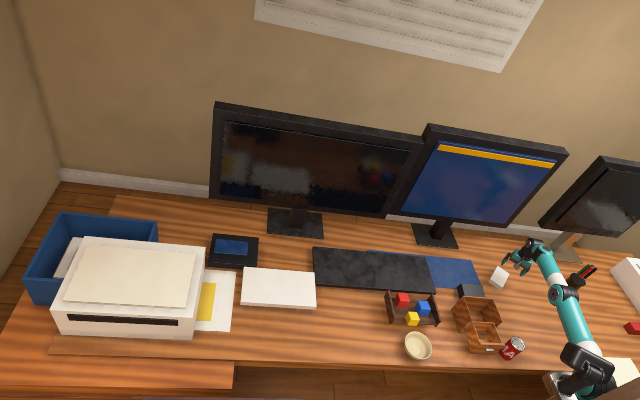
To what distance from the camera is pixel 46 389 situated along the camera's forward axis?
52.19 inches

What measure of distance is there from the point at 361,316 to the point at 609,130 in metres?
2.540

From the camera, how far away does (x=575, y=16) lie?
7.502ft

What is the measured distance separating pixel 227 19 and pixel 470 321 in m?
2.020

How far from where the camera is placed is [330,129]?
63.09 inches

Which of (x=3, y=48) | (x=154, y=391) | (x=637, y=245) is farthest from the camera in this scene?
(x=637, y=245)

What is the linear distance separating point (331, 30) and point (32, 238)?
7.520ft

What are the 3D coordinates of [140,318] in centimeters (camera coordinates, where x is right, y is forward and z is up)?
(-63.1, 135.4, -41.6)

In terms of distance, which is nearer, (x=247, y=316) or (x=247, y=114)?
(x=247, y=114)

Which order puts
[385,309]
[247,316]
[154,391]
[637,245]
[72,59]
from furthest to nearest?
1. [637,245]
2. [72,59]
3. [385,309]
4. [247,316]
5. [154,391]

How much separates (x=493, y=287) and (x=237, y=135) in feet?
5.085

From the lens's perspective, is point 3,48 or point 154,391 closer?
point 154,391

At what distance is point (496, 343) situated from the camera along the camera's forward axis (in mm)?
1698

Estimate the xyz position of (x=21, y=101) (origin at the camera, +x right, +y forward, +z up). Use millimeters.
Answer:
(-1734, 2238, 572)

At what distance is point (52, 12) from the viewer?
2090 millimetres

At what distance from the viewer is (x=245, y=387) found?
2152mm

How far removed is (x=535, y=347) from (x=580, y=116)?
1.833m

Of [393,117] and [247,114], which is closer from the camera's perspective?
[247,114]

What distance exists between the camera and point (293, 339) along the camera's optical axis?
1602 millimetres

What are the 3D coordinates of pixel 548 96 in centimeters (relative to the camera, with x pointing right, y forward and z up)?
(158.1, 266.7, 71.6)

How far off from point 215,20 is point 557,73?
219.7 centimetres

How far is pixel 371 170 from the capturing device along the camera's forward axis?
1.758 m

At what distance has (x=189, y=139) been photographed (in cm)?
272.8
